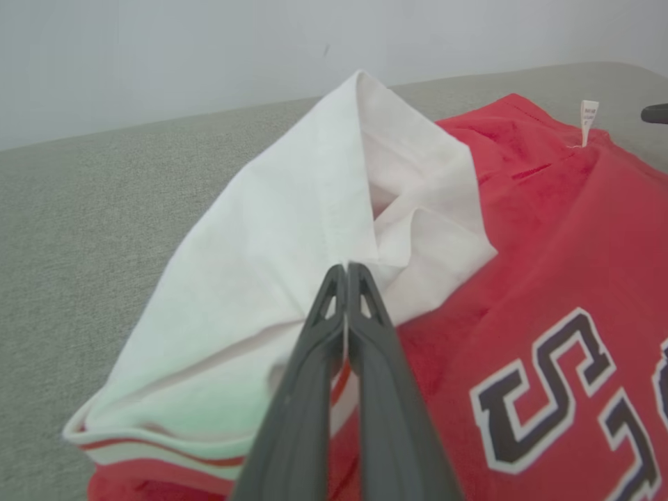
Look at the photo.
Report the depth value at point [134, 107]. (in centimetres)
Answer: about 44.6 centimetres
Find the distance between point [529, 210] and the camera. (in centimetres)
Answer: about 17.7 centimetres
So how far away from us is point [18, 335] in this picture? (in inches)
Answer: about 6.2 inches
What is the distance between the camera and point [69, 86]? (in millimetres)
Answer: about 406 millimetres
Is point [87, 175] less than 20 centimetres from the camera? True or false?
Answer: false
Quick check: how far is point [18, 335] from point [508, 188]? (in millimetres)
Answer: about 258 millimetres
